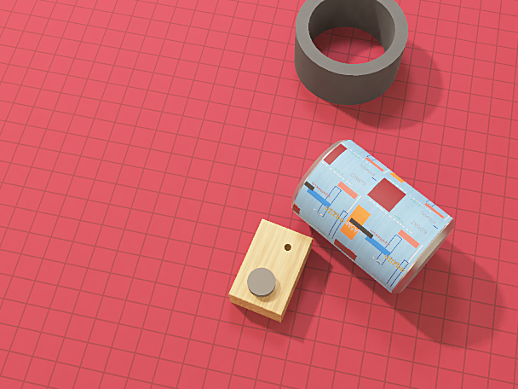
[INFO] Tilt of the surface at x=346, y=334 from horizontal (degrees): 0
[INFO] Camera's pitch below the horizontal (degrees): 66
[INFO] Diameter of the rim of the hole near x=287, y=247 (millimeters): 6
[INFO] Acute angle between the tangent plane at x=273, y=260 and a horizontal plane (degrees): 0
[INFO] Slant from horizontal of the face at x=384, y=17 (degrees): 90
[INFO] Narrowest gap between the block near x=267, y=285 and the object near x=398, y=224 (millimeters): 6
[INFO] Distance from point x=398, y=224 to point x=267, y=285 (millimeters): 109
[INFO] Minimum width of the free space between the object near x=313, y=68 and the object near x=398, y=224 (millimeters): 62
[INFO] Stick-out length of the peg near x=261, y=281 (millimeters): 6
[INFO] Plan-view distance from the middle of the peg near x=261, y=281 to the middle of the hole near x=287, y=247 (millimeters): 36
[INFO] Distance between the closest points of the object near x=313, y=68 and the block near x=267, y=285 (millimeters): 138
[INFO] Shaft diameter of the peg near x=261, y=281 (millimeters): 22
